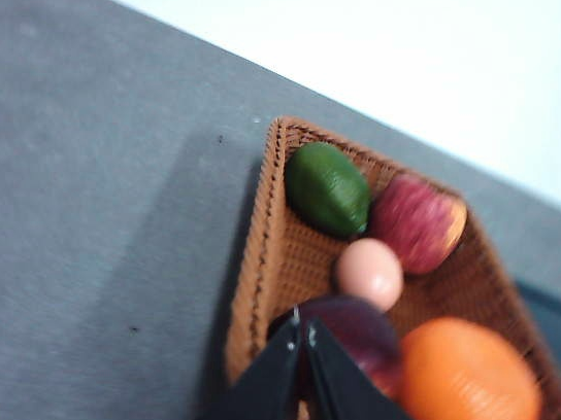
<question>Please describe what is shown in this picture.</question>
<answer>A dark gripper is positioned over a brown woven basket on a grey surface, and the basket holds a green item, a reddish fruit, an egg-like object, a dark purple item and an orange item.</answer>
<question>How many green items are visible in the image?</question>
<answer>There is one green item.</answer>
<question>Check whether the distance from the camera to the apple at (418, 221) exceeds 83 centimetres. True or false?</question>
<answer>False.</answer>
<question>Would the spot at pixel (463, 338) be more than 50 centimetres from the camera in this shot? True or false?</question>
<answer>False.</answer>
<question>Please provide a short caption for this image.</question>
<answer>Gripper above a basket of produce</answer>
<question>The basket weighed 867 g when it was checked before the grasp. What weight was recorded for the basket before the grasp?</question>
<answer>The recorded weight was 867 g.</answer>
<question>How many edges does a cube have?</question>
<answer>Twelve edges</answer>
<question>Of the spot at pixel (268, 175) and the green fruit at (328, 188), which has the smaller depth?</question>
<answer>The spot at pixel (268, 175).</answer>
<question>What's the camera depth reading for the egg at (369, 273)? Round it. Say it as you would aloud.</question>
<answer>Twenty-nine centimetres.</answer>
